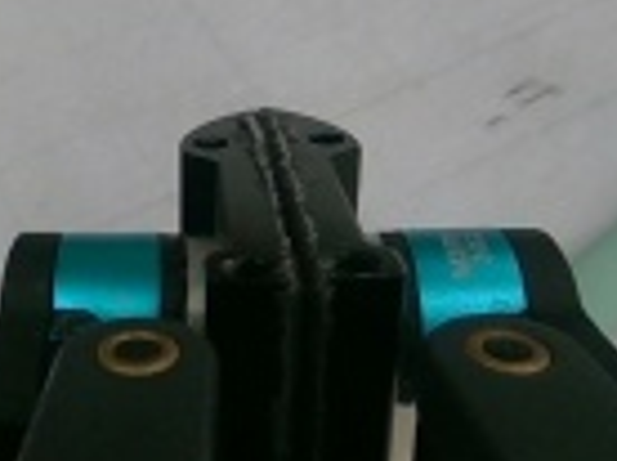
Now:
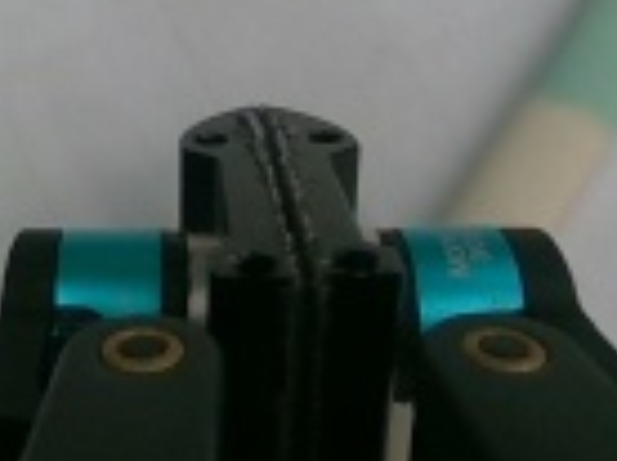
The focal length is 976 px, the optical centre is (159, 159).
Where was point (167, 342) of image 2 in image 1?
on the gripper
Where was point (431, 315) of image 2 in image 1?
on the gripper
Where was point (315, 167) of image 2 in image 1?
on the gripper
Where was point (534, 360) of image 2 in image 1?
on the gripper
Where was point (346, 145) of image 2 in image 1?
on the gripper
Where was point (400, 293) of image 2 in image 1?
on the gripper
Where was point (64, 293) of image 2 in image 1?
on the gripper
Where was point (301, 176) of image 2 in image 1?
on the gripper
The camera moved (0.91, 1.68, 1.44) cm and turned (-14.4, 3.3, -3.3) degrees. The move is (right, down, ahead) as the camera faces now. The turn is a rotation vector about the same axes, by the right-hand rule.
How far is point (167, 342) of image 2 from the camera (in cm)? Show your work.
Same point in image 1: it moves with the camera, so can't triangulate
Estimated depth ≈ 6.9 cm
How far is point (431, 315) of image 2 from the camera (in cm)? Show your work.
Same point in image 1: it moves with the camera, so can't triangulate
Estimated depth ≈ 7.7 cm
